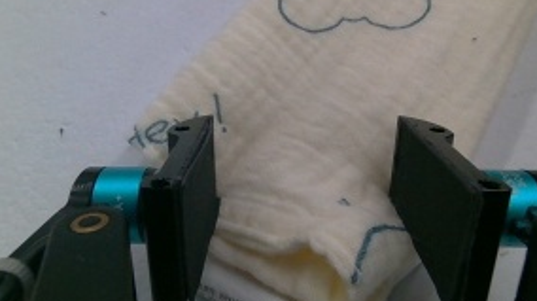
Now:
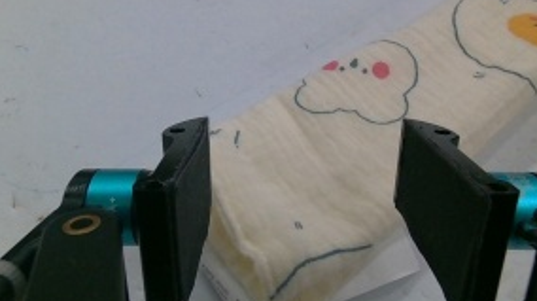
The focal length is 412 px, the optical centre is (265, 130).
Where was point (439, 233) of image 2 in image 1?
on the gripper
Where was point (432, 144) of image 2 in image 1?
on the gripper
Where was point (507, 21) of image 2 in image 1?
out of view
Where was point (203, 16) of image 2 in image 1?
out of view
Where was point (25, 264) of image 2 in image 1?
on the gripper
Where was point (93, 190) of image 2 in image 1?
on the gripper
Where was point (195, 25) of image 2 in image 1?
out of view
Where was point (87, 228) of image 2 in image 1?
on the gripper
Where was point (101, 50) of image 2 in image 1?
out of view
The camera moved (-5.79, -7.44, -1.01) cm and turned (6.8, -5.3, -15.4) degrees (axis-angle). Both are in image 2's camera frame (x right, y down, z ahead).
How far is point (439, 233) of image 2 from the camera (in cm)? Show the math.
Same point in image 1: it moves with the camera, so can't triangulate
Estimated depth ≈ 7.6 cm
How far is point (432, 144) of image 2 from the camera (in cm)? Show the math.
Same point in image 1: it moves with the camera, so can't triangulate
Estimated depth ≈ 8.0 cm
